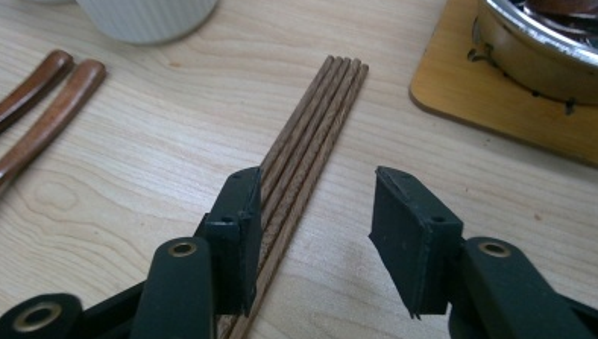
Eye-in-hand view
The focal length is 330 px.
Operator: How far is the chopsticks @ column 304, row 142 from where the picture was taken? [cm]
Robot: 16.0 centimetres
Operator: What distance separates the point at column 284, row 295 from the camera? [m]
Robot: 0.132 metres
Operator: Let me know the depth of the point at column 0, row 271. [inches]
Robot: 5.6 inches
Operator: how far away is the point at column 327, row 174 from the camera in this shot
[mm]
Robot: 156 millimetres
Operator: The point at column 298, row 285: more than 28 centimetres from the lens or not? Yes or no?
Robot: No
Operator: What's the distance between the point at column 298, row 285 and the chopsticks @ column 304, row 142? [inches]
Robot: 2.6 inches
